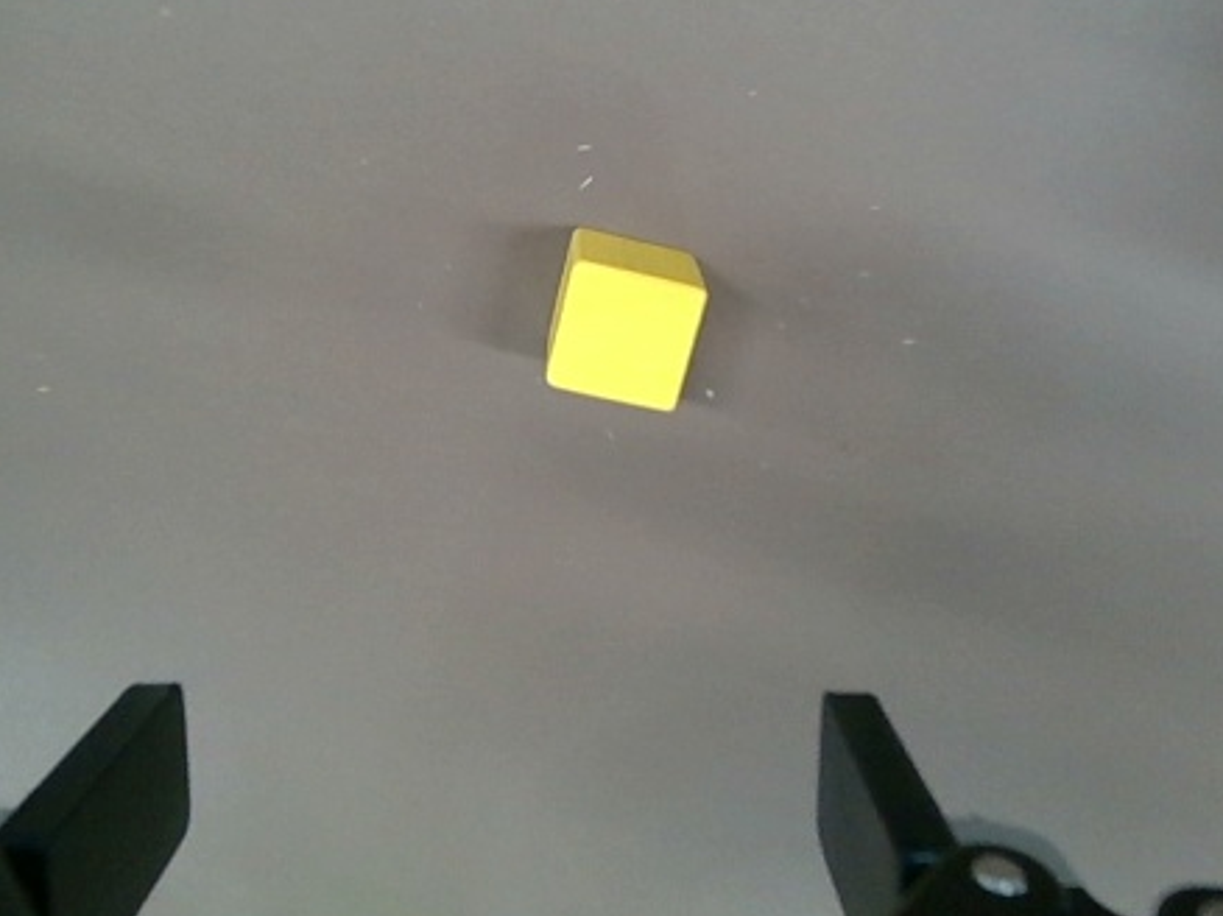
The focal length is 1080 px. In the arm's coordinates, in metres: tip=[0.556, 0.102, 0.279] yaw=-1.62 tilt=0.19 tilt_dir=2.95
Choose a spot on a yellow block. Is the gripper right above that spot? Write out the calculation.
Yellow block: at (624, 322)
Where the gripper would land: (565, 295)
Offset right in the image ≈ 0.021 m
Offset up in the image ≈ -0.010 m
Image right, in the arm's axes = (cos(yaw), sin(yaw)) = (cos(-1.62), sin(-1.62)) = (-0.049, -0.999)
Image up, in the arm's axes = (-sin(yaw), cos(yaw)) = (0.999, -0.049)
Move = offset right × image right + offset up × image up = 0.021 × (-0.049, -0.999) + (-0.010) × (0.999, -0.049) = (-0.011, -0.020) m
New position = tip + move = (0.556, 0.102) + (-0.011, -0.020) = (0.545, 0.082) m
Length of the move = √((-0.011)² + (-0.020)²) = 0.023 m
Lined up (within 0.02 m)? 0.023 ≥ 0.02, so no
